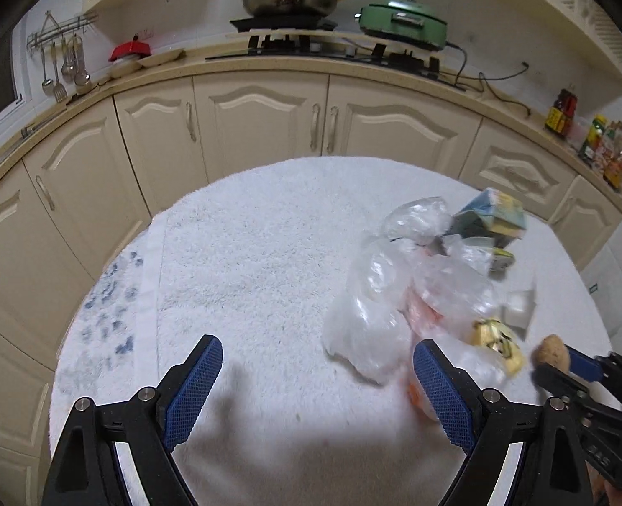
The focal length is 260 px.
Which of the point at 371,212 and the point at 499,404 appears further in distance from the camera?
the point at 371,212

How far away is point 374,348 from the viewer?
138 mm

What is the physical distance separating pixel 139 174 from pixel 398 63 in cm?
105.0

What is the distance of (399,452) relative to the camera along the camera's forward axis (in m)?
0.12

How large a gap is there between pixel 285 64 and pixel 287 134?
0.687 ft

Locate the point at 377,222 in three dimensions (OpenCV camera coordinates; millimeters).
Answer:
(63, -30, 249)

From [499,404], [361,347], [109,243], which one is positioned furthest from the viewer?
[109,243]

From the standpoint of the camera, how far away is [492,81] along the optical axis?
0.76 m

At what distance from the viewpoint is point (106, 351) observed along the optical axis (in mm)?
146

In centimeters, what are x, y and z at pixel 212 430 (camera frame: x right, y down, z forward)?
(-6.0, 10.3, 12.3)

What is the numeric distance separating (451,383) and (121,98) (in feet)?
3.65

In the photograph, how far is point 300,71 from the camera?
21.64 inches

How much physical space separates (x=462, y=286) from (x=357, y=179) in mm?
186

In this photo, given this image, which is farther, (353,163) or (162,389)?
(353,163)

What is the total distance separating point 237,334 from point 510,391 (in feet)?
0.68

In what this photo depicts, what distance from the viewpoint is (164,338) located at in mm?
160

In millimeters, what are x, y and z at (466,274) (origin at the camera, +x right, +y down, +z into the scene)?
(104, 13, 156)

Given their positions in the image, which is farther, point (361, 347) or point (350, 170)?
point (350, 170)

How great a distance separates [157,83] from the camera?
606mm

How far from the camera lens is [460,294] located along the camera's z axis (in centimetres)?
14.8

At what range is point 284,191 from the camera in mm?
277

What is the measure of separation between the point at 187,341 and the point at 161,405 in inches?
4.14

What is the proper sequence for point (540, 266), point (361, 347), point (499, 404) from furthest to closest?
1. point (540, 266)
2. point (361, 347)
3. point (499, 404)
